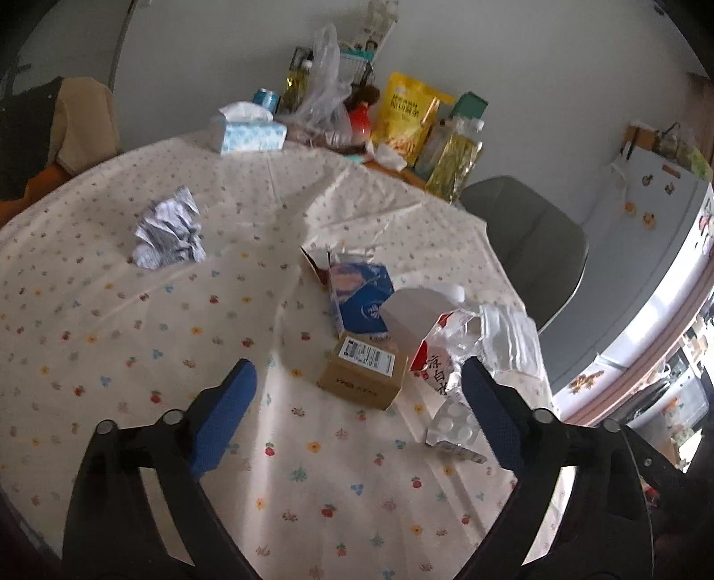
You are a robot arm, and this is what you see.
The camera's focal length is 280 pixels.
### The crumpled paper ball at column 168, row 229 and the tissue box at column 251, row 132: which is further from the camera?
the tissue box

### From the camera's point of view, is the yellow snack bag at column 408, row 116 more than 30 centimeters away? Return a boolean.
true

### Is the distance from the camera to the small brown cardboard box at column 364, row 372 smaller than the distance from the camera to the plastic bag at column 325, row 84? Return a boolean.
true

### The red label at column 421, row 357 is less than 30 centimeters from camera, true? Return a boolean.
true

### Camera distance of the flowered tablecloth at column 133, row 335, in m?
0.133 meters

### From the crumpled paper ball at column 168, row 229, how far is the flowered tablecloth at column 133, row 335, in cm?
7.9 centimeters

